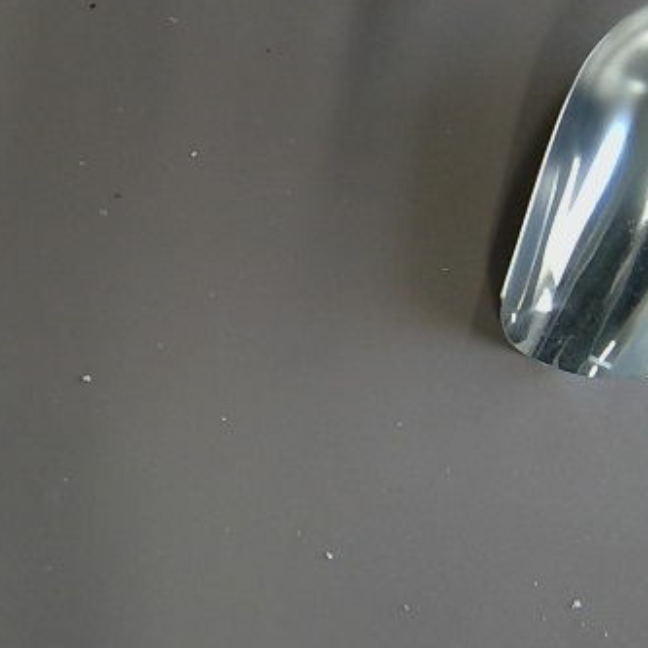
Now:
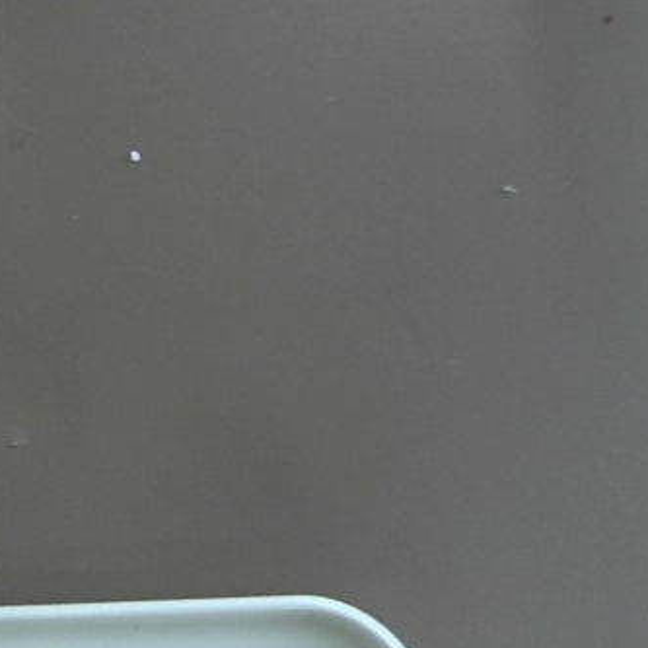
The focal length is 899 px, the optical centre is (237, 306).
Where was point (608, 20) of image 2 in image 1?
[92, 5]
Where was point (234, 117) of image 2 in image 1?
out of view
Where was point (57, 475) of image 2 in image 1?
out of view
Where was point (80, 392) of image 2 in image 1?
out of view
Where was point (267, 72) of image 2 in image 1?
out of view
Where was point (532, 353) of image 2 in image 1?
out of view
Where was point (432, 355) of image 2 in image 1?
out of view
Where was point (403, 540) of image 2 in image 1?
out of view
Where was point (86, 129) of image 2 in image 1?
out of view
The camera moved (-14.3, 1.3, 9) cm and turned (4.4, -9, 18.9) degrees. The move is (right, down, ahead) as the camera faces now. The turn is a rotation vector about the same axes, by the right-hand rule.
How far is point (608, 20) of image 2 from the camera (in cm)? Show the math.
In image 1: (92, 5)
Lens distortion: small
Without the rotation = (92, 5) rotated by (-4.4, 9, -18.9) degrees = (159, 122)
Parallax in x = 159 - 608 = -449 px
Pixels from centre = 159 - 237 = -78 px
Depth = (focal length * move right - pixels from centre * move ahead) / parallax = (899 * (-14.3) - (-78) * 9) / (-449) = (-12855.7 - (-702)) / (-449) = -12153.7 / (-449) = 27.1 cm
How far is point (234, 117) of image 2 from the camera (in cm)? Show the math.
In image 1: out of view, so can't triangulate
Estimated depth: about 28.0 cm
